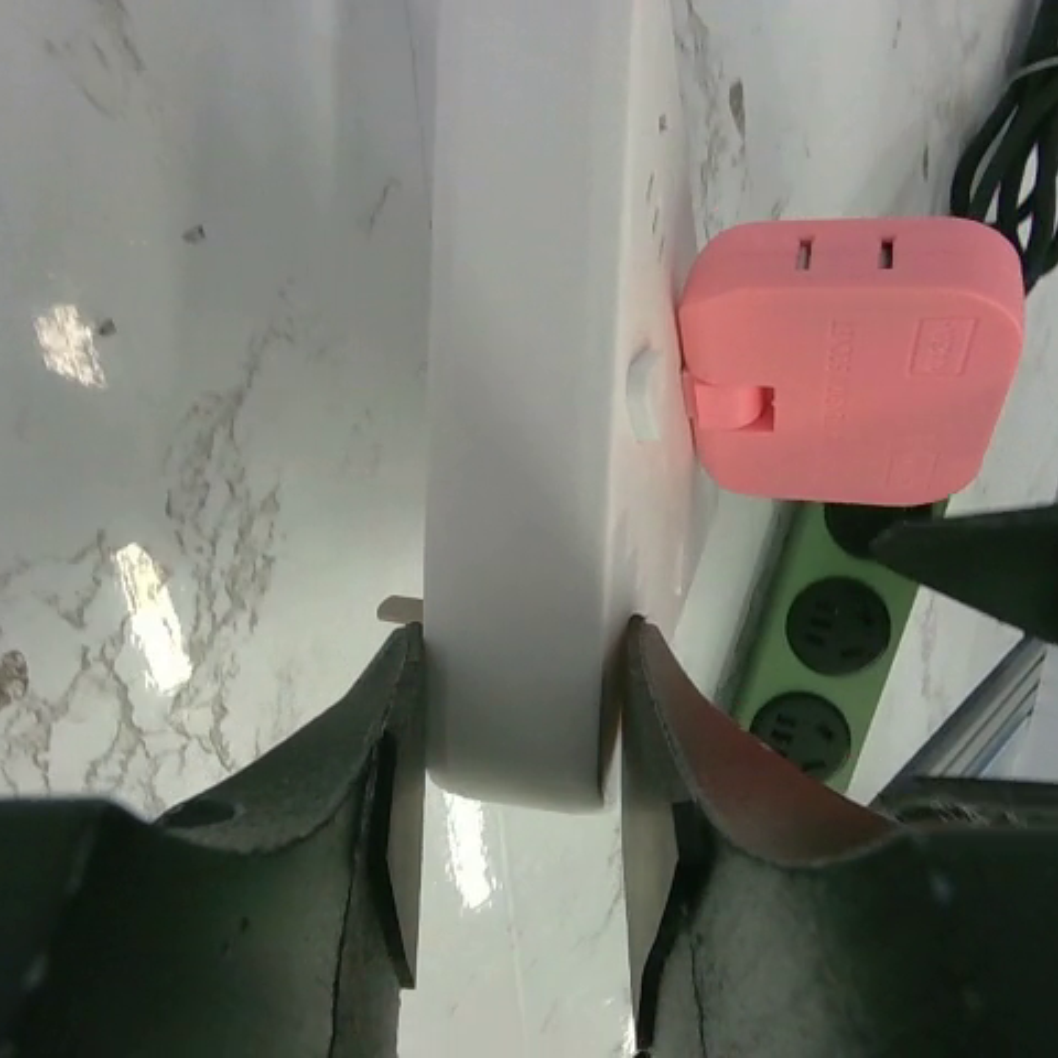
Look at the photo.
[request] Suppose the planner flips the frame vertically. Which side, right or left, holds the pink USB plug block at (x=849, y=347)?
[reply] Right
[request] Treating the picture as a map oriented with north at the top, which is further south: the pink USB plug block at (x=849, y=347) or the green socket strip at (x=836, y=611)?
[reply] The green socket strip
